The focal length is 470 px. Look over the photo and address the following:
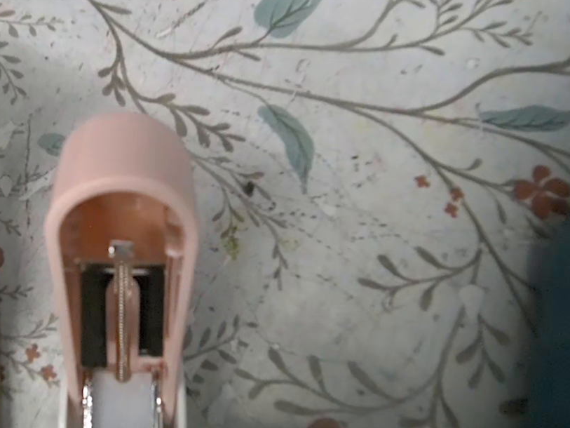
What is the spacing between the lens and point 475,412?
0.467ft

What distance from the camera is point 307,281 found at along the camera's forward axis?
5.48 inches

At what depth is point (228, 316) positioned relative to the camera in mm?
129

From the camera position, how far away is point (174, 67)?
147mm

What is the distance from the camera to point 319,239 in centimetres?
14.4

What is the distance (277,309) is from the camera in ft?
0.440

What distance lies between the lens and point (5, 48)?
0.132 meters

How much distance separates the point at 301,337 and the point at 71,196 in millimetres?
90

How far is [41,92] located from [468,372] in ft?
0.460

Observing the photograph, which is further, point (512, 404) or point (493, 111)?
point (493, 111)

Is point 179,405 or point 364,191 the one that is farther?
point 364,191

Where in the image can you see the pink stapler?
[124, 182]

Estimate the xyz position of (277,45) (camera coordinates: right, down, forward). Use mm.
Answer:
(-4, -50, 160)

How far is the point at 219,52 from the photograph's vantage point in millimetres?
153

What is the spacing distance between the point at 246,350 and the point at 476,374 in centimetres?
6.1

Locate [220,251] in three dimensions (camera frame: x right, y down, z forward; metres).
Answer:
(-0.019, 0.010, 0.134)

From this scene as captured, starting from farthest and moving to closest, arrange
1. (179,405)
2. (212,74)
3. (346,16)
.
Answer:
(346,16)
(212,74)
(179,405)

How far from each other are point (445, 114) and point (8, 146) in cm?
13.2
